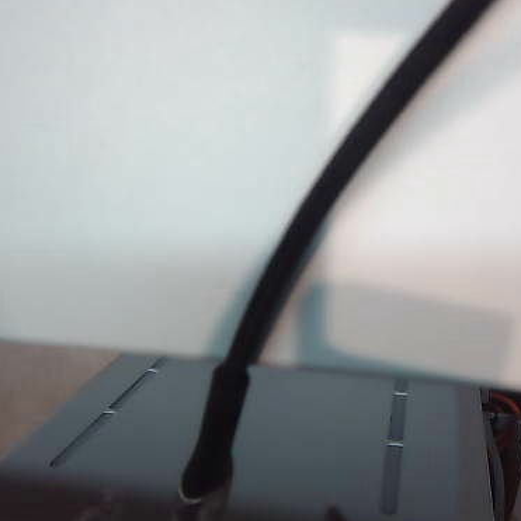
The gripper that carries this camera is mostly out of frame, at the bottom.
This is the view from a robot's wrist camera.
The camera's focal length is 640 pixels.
the charger plug seen at column 193, row 503 depth value = 11 centimetres.
